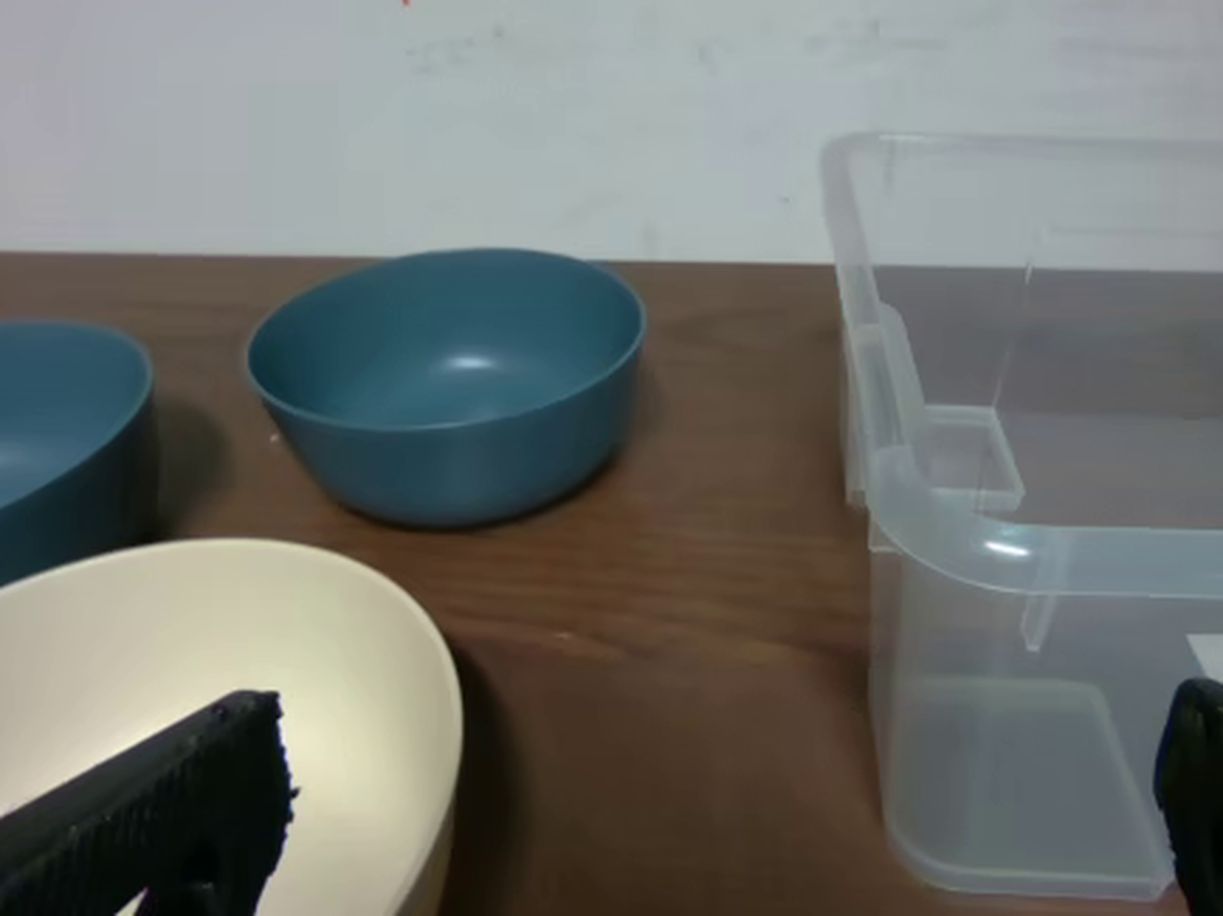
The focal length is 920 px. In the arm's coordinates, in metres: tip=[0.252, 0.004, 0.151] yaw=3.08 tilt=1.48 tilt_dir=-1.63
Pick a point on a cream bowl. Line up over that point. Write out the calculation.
Cream bowl: at (111, 677)
Spot straight below the gripper: below the image
Error right in the image: about -0.171 m
Error up in the image: about 0.122 m
Image right, in the arm's axes = (cos(yaw), sin(yaw)) = (cos(3.08), sin(3.08)) = (-0.998, 0.062)
Image up, in the arm's axes = (-sin(yaw), cos(yaw)) = (-0.062, -0.998)
Move = error right * image right + error up * image up = -0.171 * (-0.998, 0.062) + 0.122 * (-0.062, -0.998) = (0.163, -0.132) m
New position = tip + move = (0.252, 0.004) + (0.163, -0.132) = (0.415, -0.128) m
Distance to move = sqrt(0.163^2 + (-0.132)^2) = 0.210 m
Lined up to begin with (within 0.02 m)? 0.210 >= 0.02, so no
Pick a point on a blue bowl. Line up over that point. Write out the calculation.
Blue bowl: at (452, 379)
Spot straight below the gripper: below the image
Error right in the image: about -0.126 m
Error up in the image: about 0.341 m
Image right, in the arm's axes = (cos(yaw), sin(yaw)) = (cos(3.08), sin(3.08)) = (-0.998, 0.062)
Image up, in the arm's axes = (-sin(yaw), cos(yaw)) = (-0.062, -0.998)
Move = error right * image right + error up * image up = -0.126 * (-0.998, 0.062) + 0.341 * (-0.062, -0.998) = (0.105, -0.348) m
New position = tip + move = (0.252, 0.004) + (0.105, -0.348) = (0.357, -0.344) m
Distance to move = sqrt(0.105^2 + (-0.348)^2) = 0.363 m
Lined up to begin with (within 0.02 m)? 0.363 >= 0.02, so no
